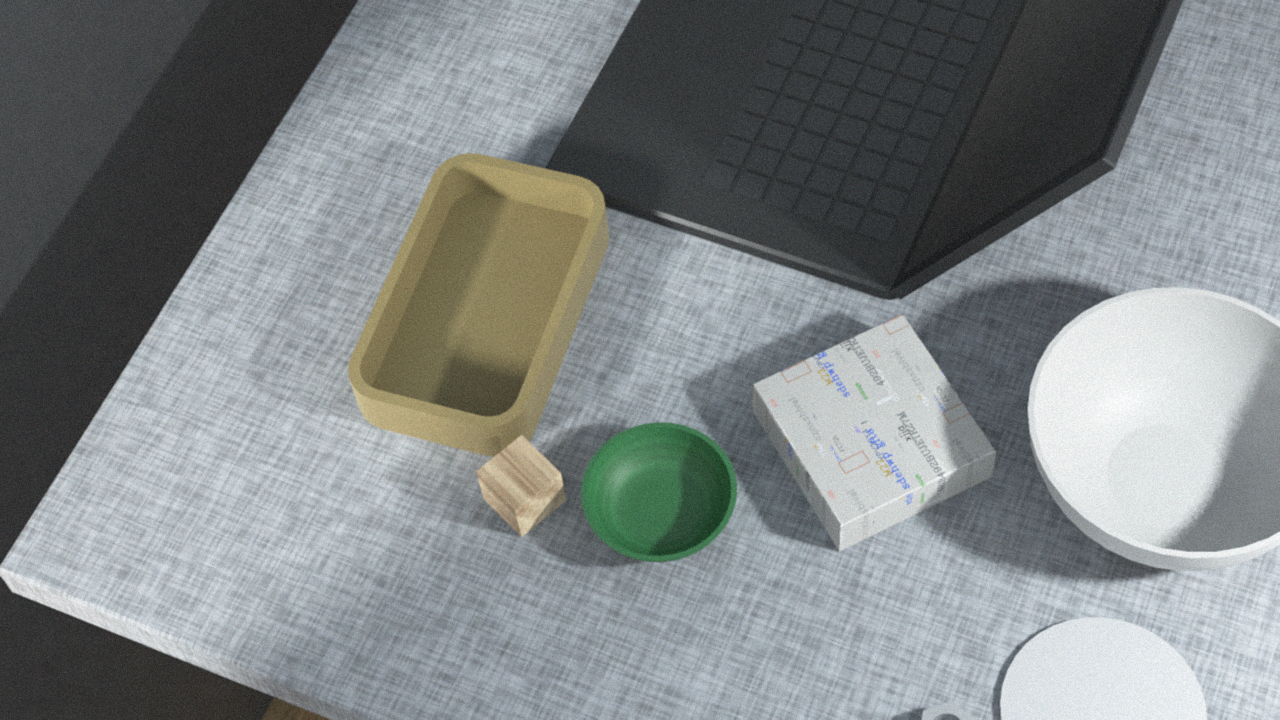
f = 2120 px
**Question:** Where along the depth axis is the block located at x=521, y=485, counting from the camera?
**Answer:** Around 1087 mm.

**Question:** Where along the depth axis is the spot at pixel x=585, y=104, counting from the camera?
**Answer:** Around 1235 mm.

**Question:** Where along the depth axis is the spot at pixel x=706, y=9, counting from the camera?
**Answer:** Around 1266 mm.

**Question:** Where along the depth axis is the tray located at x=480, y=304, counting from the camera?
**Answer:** Around 1179 mm.

